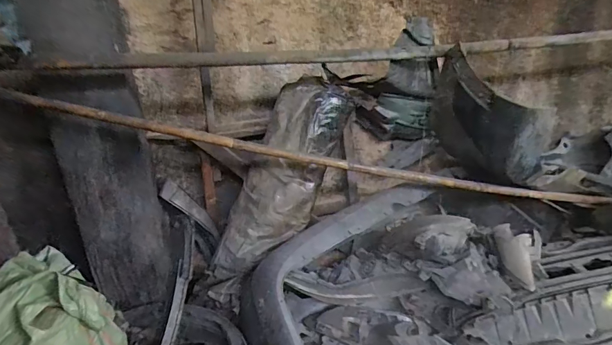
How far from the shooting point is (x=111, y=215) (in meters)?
1.805

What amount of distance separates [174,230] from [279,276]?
65.5 cm

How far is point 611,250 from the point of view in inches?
68.02

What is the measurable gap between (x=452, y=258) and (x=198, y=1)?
4.939ft

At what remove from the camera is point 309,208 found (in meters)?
1.837

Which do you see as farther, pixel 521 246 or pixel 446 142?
pixel 446 142

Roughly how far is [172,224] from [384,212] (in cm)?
99.9

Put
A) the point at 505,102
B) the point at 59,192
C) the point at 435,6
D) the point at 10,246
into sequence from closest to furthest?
1. the point at 505,102
2. the point at 10,246
3. the point at 435,6
4. the point at 59,192

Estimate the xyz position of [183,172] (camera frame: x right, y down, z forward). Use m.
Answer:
(-0.656, -0.002, 2.116)

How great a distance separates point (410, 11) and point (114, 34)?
1423 mm

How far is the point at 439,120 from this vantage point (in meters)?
2.007

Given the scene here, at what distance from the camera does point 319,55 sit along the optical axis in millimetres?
1581

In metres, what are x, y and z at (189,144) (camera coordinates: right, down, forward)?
(-0.550, -0.132, 1.858)

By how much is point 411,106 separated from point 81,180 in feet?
5.144

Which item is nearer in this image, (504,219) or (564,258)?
(564,258)

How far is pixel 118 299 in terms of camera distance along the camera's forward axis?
1915mm

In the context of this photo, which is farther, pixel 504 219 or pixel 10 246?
pixel 504 219

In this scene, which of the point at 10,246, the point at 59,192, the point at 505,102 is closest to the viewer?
the point at 505,102

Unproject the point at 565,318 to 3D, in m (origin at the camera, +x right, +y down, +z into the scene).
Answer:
(1.019, 0.571, 1.543)

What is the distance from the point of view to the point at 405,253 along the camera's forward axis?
186.3 cm

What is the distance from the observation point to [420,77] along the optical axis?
1.817 metres

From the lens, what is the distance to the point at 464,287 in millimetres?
1634

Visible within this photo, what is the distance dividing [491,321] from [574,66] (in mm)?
1715
